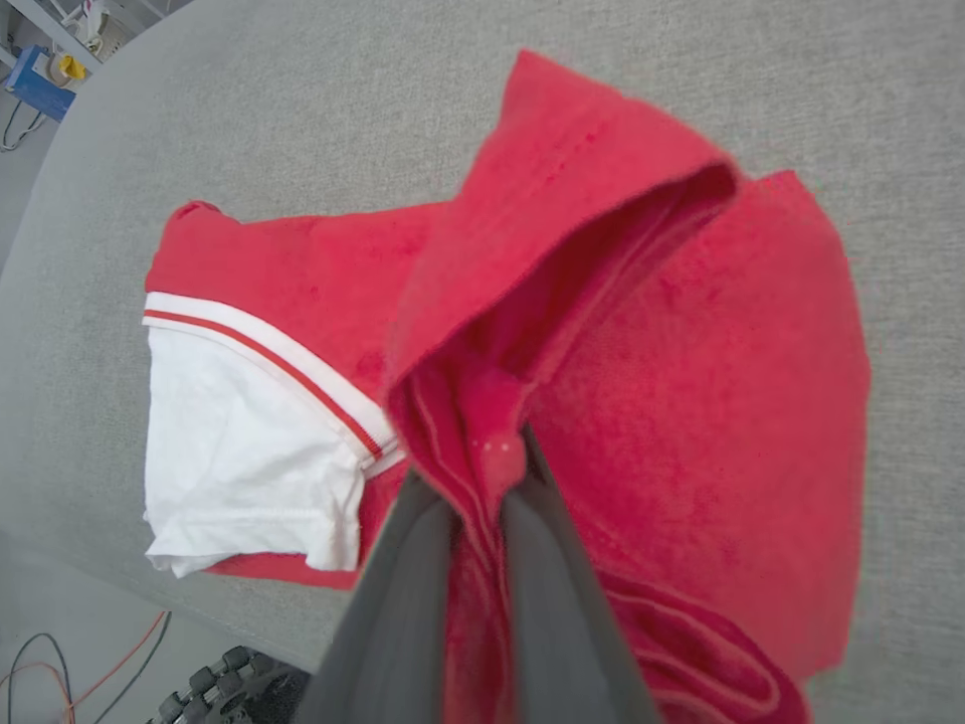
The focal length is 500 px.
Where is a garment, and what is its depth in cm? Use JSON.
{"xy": [687, 328], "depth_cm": 14.0}
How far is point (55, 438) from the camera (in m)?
0.336
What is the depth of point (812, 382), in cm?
13.0
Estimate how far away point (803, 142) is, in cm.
14.8
